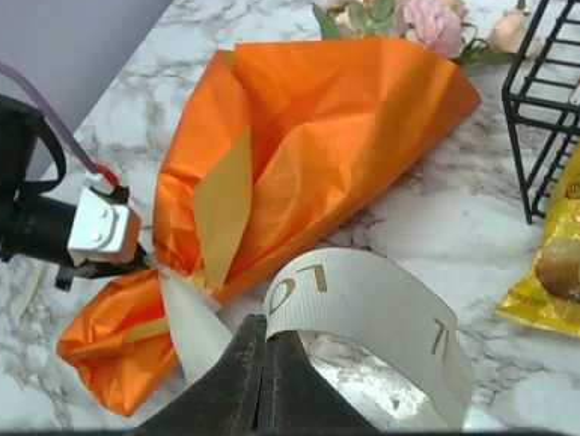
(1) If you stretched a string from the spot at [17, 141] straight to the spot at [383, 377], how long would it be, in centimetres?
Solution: 35.5 cm
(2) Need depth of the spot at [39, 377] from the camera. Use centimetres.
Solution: 66.0 cm
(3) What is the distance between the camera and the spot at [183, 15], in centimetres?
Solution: 88.3 cm
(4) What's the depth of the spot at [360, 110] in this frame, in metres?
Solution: 0.506 m
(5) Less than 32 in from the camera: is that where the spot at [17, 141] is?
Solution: yes
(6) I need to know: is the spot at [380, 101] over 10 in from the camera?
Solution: yes
